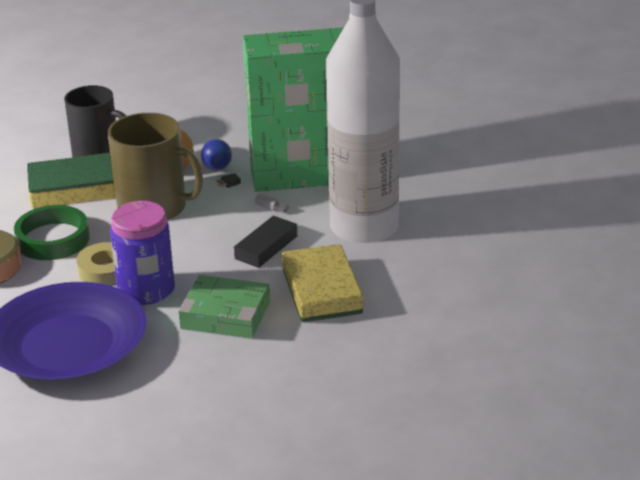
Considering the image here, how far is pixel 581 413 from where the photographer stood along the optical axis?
1.525m

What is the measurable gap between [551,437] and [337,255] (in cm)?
37.6

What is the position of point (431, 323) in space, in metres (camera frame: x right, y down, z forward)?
(0.129, 0.097, 1.663)

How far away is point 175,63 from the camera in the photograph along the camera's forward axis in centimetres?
223.6

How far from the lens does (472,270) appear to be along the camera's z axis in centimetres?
175.0

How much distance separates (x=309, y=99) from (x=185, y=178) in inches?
8.61

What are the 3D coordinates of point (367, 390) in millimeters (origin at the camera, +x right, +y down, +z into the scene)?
(52, 164, 1565)

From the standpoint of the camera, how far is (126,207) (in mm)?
1683

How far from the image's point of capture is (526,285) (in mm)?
1721

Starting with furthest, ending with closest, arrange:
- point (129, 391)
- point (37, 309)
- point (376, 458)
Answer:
point (37, 309) → point (129, 391) → point (376, 458)

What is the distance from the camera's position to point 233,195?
75.09 inches

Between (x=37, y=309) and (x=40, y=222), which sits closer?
(x=37, y=309)

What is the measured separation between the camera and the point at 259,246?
177.0 centimetres

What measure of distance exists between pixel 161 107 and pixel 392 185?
48.5 centimetres

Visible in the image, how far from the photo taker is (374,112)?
5.593 ft

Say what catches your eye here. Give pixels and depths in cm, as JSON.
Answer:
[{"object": "sponge", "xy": [70, 180], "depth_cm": 189.1}, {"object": "plate", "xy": [68, 329], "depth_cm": 166.3}]

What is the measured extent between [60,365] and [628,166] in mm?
820

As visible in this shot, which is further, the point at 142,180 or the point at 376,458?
the point at 142,180
